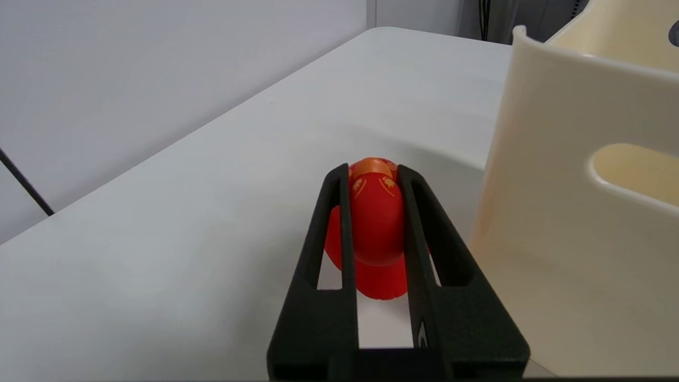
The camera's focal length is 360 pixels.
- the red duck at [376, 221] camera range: 12 cm
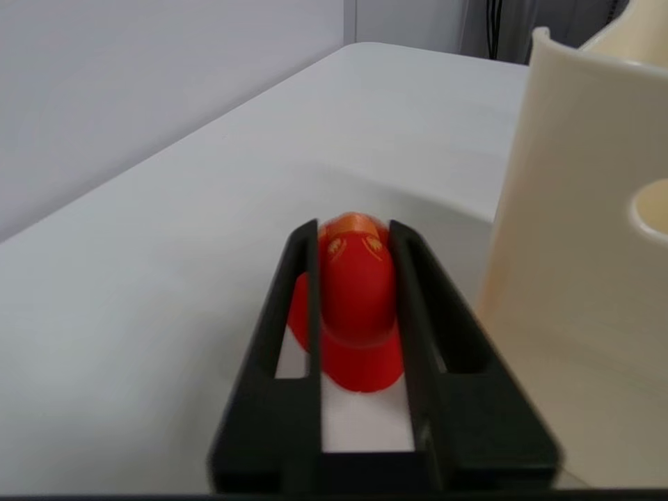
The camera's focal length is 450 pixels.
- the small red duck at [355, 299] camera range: 11 cm
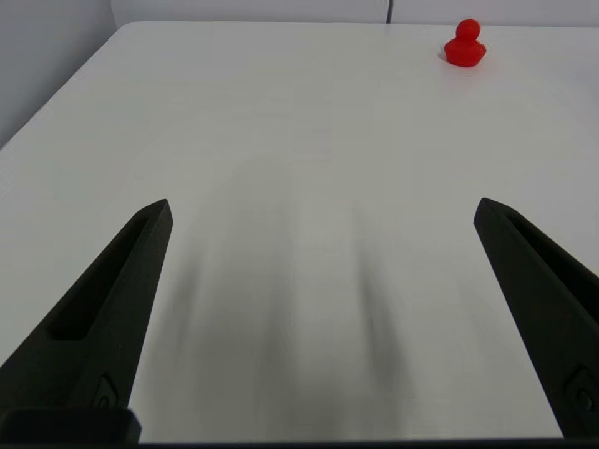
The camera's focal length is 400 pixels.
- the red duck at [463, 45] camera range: 46 cm
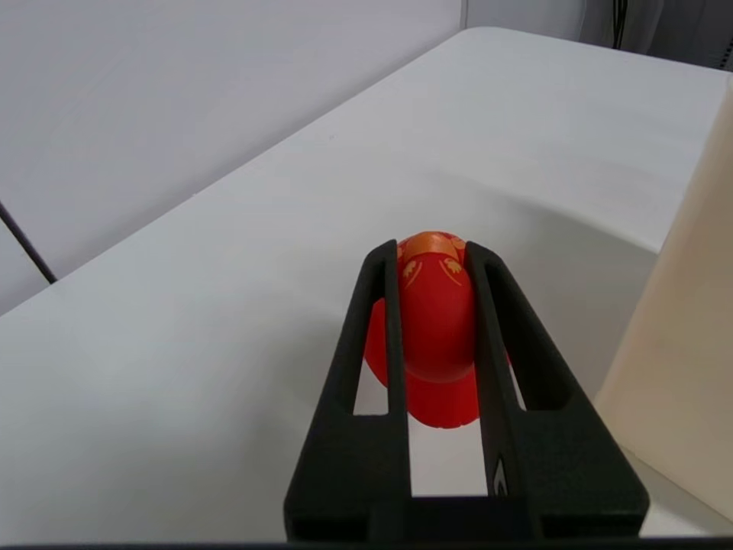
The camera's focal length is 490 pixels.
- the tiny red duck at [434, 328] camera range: 11 cm
